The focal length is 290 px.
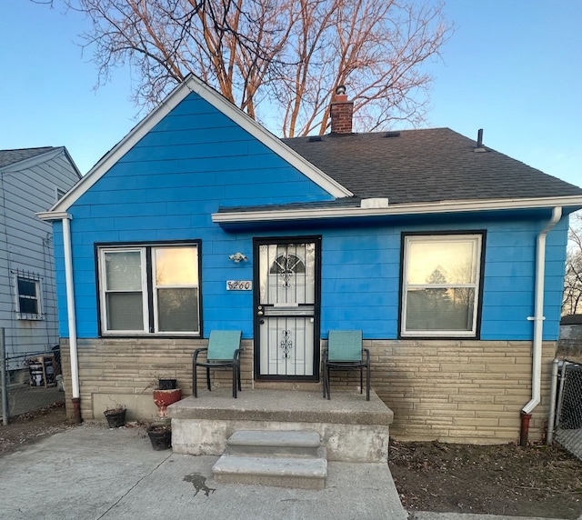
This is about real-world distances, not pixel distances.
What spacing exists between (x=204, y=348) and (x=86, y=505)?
5.85ft

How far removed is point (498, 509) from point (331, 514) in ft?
4.50

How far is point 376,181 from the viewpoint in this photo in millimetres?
4176

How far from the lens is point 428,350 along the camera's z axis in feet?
12.1

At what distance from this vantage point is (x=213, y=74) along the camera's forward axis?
8875mm

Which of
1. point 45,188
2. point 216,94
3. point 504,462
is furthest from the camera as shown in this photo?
point 45,188

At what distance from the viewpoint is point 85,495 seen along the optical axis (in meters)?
2.49

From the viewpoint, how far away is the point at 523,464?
122 inches

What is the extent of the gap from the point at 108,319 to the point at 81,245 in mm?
1115

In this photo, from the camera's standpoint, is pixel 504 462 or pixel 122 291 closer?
pixel 504 462

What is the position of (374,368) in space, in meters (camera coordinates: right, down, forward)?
(1.06, 1.38, 3.75)

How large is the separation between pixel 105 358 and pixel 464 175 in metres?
5.64

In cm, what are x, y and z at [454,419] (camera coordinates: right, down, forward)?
(203, 198, 365)

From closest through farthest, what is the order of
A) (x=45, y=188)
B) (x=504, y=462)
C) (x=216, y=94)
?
(x=504, y=462)
(x=216, y=94)
(x=45, y=188)

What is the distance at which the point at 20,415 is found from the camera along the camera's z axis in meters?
4.62

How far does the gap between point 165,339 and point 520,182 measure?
510cm

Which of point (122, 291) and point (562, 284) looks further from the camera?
point (122, 291)

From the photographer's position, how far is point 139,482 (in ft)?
8.68

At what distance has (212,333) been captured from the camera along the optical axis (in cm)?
389

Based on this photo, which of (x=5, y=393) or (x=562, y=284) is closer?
(x=562, y=284)

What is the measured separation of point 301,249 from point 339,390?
6.19ft

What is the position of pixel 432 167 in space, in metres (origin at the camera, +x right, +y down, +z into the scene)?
(2.14, -1.40, 4.45)

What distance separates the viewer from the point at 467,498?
249cm
